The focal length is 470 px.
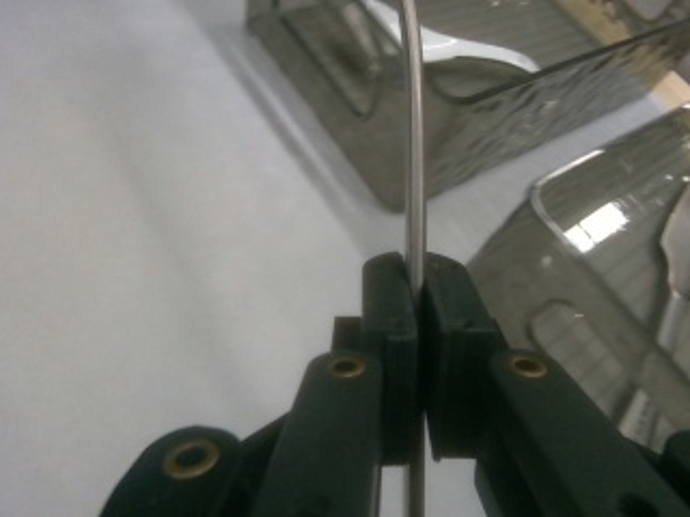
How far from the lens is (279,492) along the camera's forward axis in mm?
48

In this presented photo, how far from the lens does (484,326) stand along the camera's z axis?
74 mm

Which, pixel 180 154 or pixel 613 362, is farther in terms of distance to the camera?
pixel 180 154

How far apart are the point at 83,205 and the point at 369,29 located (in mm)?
137

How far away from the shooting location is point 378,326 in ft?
0.250

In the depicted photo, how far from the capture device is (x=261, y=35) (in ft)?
0.846

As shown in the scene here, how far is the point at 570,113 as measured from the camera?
0.256 meters

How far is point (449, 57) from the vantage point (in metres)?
0.277

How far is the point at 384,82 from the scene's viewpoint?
0.615 feet

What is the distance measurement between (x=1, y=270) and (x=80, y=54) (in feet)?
0.389

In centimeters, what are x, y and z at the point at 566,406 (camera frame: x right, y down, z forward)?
(2.9, 1.9, 5.9)

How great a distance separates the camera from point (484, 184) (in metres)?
0.256

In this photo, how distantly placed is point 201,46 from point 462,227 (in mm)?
171

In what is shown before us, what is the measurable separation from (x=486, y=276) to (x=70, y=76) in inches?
8.42

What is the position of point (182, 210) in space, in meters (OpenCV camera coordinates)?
(-0.071, -0.021, 0.208)

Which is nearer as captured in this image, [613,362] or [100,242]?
[613,362]

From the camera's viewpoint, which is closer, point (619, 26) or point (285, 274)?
point (285, 274)

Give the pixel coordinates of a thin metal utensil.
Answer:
[415, 134]
